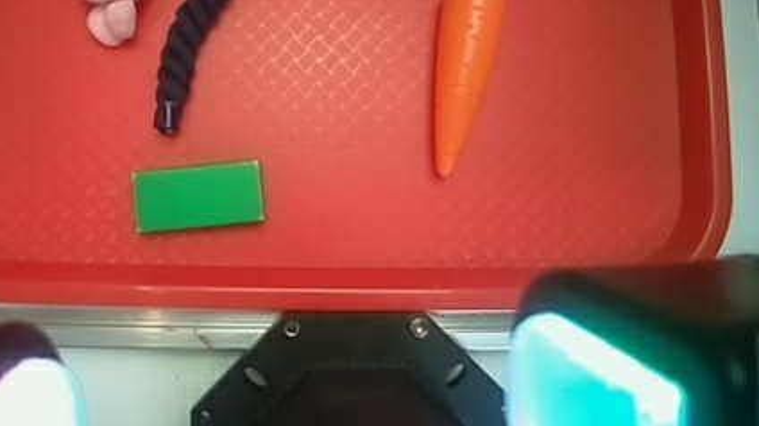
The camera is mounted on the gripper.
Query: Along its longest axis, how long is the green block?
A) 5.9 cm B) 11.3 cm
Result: A)
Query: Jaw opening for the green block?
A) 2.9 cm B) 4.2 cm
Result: A)
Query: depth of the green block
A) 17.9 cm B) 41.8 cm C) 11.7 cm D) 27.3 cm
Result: D)
